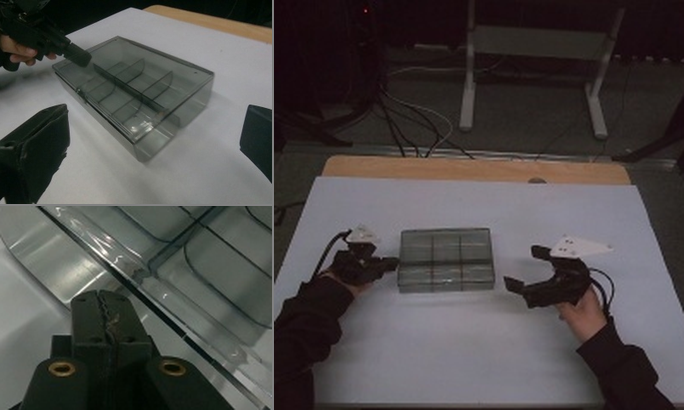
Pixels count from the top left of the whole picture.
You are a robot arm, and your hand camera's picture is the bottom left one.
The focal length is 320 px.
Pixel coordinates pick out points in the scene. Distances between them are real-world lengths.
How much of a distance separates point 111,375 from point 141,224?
0.364 ft

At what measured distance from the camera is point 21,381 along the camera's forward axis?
116 mm

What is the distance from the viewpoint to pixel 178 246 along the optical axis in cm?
17.1

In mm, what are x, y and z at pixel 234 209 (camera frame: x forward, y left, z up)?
(196, -54, 56)

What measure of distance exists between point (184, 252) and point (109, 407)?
11.0cm

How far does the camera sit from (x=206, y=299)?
0.161m

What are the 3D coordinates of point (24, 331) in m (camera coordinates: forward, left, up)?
(0.125, 0.045, -0.010)

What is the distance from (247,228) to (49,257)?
115 mm

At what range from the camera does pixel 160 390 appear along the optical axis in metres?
0.067

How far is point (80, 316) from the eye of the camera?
87 millimetres

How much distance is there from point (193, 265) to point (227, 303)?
0.080 feet

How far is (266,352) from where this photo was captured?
0.149m

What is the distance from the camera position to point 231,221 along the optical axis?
0.191 metres

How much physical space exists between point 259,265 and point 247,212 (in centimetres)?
3.6

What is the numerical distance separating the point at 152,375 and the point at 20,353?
0.070m

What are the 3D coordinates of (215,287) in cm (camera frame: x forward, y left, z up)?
(16.6, -3.7, 1.0)

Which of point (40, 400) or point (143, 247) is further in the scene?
point (143, 247)

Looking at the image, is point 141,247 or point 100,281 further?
point 141,247

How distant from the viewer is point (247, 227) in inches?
7.59

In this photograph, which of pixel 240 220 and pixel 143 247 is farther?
pixel 240 220

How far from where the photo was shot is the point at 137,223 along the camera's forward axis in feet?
0.558

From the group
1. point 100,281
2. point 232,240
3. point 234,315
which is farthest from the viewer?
point 232,240

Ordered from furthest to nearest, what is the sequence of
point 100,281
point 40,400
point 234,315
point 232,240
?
1. point 232,240
2. point 234,315
3. point 100,281
4. point 40,400
